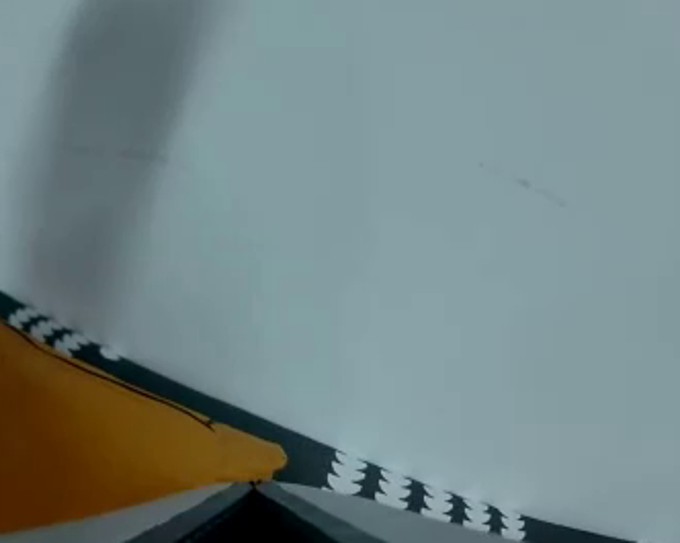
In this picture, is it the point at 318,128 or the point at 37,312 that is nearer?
the point at 318,128

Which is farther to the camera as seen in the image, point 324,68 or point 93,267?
point 93,267

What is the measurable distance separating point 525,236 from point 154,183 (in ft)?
1.24

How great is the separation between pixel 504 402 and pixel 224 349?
32.7 centimetres

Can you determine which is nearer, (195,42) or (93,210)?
(195,42)

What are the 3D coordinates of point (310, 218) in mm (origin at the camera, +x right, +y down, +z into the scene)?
(-27, -51, 300)

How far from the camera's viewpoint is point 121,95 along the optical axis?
0.28m

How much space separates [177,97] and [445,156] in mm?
266

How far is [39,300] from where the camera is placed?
0.36m

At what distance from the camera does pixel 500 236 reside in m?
0.28

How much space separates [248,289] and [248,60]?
232 mm

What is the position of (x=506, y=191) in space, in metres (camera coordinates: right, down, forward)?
(0.149, -0.073, 0.276)

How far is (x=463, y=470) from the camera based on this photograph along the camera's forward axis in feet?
1.11

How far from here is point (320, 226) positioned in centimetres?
30.1

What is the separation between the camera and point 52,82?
0.909 feet

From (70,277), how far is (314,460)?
43.3cm

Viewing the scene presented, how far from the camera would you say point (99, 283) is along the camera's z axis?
0.34 m

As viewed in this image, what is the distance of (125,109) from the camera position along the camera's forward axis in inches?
11.21

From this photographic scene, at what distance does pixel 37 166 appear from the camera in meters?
0.31

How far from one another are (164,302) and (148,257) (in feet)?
0.20

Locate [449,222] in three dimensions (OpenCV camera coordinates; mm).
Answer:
(99, -45, 288)
